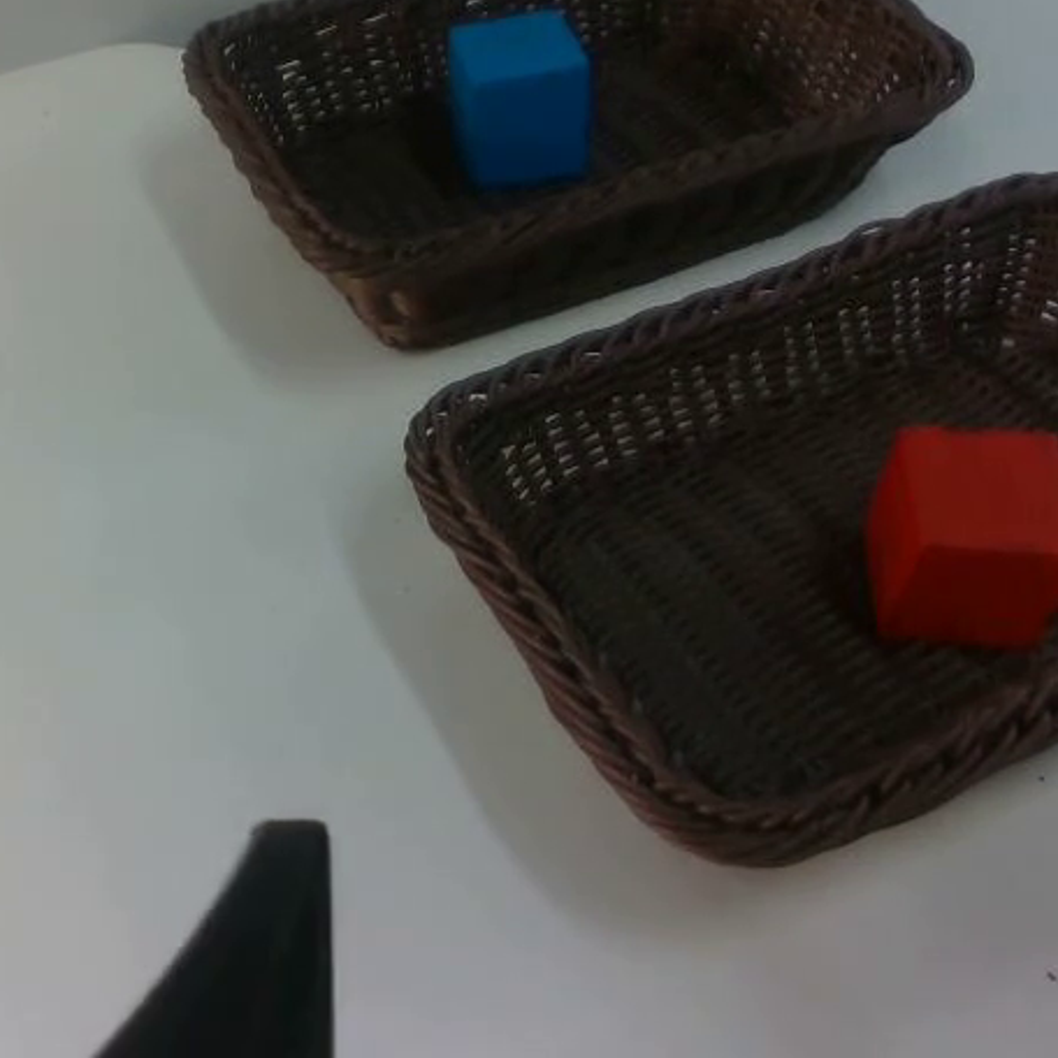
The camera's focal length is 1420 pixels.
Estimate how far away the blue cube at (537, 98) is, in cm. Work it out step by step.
Real size ≈ 5.9 cm
Opposite edges: (450, 109), (593, 92)
Size in the image = √((593 - 450)² + (109 - 92)²) = 144 px
Distance from the camera = focal length × real size / size in the image = 1420 × 5.9 / 144 = 58.2 cm
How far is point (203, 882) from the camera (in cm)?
43.2
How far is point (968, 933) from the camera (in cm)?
41.1
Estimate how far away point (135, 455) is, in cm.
55.1
